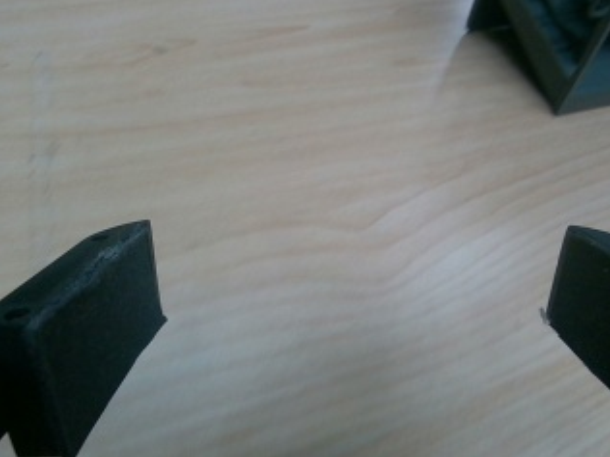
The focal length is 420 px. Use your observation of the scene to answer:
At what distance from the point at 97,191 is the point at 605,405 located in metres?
0.20

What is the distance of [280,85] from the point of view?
0.748 feet

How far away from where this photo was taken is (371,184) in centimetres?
18.7

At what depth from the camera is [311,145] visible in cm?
20.0

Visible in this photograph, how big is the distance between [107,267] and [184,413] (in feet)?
0.24

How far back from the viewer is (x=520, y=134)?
0.21 meters

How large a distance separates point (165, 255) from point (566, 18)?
236 mm

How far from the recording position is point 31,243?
0.16 m

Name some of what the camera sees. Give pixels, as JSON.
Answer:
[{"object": "rack", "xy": [603, 62]}]

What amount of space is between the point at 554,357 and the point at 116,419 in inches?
5.70

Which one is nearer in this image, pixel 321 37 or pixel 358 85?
pixel 358 85

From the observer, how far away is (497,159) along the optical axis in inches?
7.91

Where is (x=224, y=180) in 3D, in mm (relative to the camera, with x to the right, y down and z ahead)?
(-35, -21, 184)

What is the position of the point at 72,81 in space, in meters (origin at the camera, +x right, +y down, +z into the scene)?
(-0.122, -0.077, 0.221)

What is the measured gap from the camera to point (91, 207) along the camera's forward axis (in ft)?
0.56

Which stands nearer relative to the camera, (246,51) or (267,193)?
(267,193)

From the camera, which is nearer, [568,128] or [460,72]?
[568,128]

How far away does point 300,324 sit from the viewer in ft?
0.48
